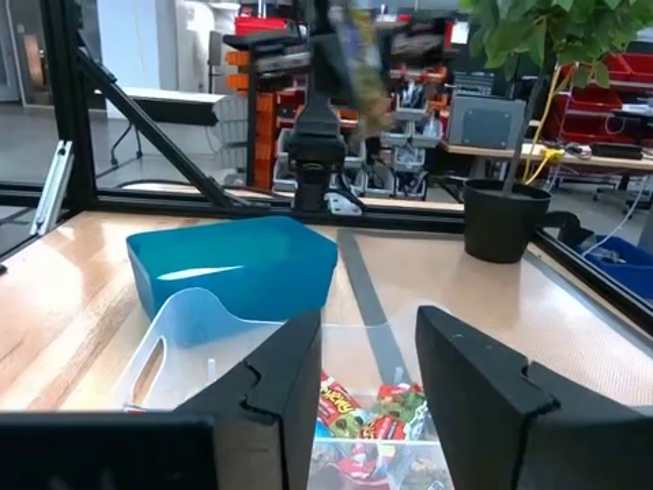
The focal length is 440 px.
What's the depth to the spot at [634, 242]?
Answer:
approximately 101.6 inches
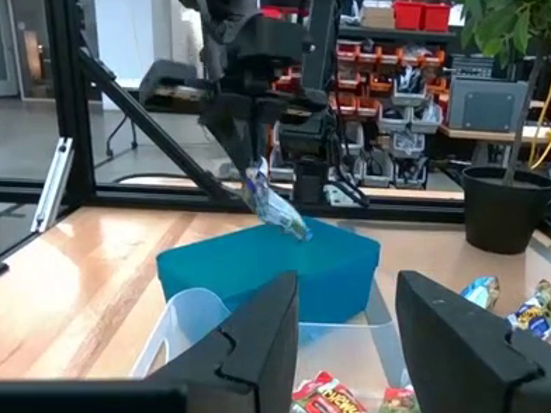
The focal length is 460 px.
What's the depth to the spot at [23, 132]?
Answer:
approximately 149.4 inches
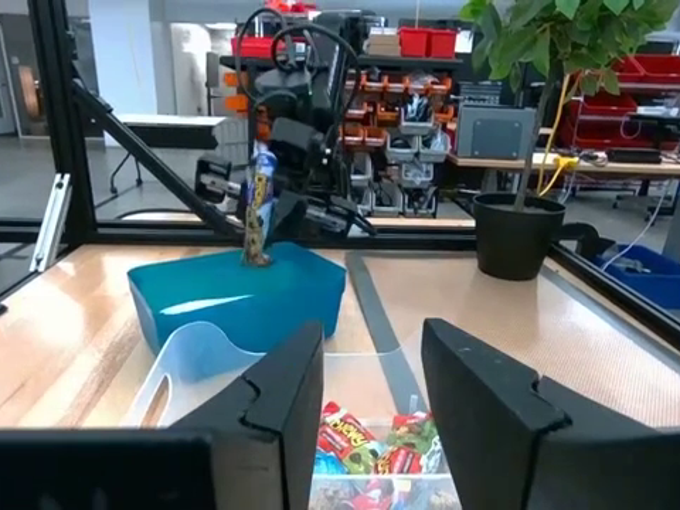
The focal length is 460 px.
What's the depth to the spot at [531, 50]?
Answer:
approximately 18.8 inches
